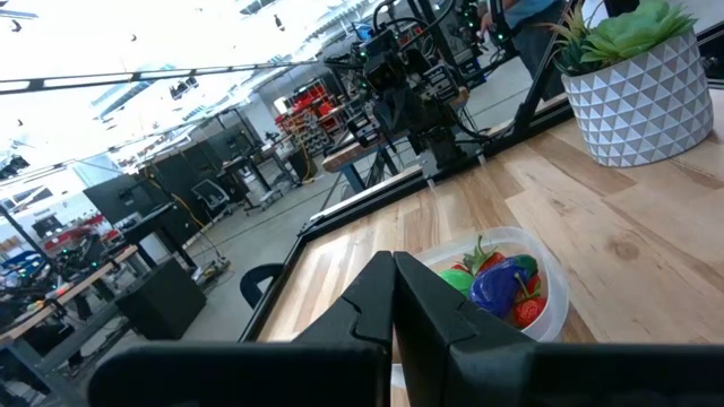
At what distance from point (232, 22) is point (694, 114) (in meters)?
5.990

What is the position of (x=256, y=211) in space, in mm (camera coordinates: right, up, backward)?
(-1672, -76, -5627)

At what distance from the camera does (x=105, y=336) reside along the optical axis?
368.3cm

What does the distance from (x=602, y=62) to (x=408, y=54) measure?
0.260 meters

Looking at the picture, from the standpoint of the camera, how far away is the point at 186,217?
5.070 meters

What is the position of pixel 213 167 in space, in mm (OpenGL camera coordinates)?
(-2299, 594, -5532)

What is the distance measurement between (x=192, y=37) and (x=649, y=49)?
19.624 ft

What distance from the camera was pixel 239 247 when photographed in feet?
16.070

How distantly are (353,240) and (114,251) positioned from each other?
4.092m

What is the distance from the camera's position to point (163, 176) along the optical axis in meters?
5.063

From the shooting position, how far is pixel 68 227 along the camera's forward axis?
156.66 inches

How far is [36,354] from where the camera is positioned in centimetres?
302.8

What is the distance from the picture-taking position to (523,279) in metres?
0.306

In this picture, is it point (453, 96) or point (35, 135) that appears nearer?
point (453, 96)

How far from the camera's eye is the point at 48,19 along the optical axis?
4.204 meters

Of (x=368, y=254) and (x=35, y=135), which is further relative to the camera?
(x=35, y=135)

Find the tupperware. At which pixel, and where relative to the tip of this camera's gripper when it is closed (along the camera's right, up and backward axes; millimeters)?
[509,284], offset (109, -45, -193)
